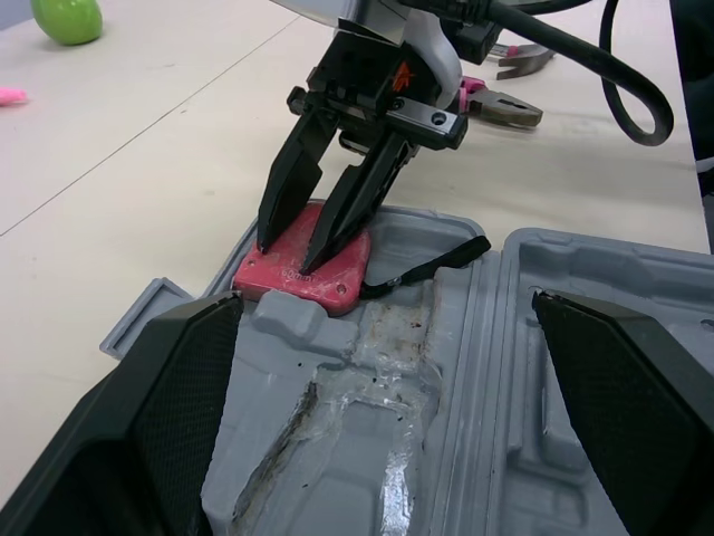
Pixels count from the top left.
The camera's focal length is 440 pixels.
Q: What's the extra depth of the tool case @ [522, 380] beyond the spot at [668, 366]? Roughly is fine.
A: about 10 centimeters
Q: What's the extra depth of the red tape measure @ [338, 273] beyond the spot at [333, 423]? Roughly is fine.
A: about 3 centimeters
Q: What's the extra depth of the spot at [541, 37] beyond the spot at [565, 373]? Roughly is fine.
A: about 7 centimeters
